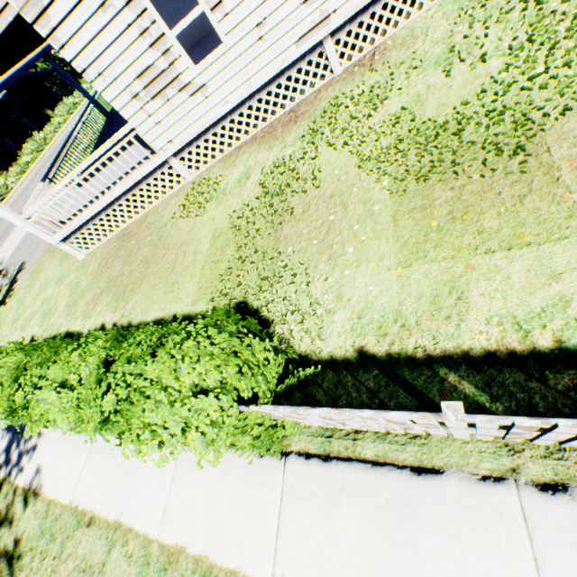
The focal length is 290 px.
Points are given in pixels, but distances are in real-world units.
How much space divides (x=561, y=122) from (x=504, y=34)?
2.66 meters

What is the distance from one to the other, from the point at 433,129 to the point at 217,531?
21.6 ft

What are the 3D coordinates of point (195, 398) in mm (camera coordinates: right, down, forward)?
(-805, 945, 2488)

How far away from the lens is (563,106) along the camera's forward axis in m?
3.89

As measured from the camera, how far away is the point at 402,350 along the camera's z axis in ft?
11.3

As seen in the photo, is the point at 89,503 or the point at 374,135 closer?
the point at 89,503

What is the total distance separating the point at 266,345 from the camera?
2773 mm

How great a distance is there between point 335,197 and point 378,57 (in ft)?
14.3

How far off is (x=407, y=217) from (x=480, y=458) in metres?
3.10

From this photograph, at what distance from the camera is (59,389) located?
3.32m

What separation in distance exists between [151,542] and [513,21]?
33.1ft

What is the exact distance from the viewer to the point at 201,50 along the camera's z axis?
492 inches

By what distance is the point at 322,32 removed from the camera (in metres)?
6.64

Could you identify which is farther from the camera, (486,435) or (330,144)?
(330,144)

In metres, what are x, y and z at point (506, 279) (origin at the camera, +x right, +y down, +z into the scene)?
(2.46, -0.11, 3.26)

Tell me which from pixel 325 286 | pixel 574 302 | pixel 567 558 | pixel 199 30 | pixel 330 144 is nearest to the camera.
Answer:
pixel 567 558

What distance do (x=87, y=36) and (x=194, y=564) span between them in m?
9.39

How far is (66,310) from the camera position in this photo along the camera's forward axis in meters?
8.81

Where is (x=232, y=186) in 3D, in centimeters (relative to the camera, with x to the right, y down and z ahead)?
(-145, -262, 740)

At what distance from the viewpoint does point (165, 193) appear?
9352 mm

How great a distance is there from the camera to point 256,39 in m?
6.58

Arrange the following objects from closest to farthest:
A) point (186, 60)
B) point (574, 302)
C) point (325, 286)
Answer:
point (574, 302) < point (325, 286) < point (186, 60)

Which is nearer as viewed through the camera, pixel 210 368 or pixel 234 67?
pixel 210 368
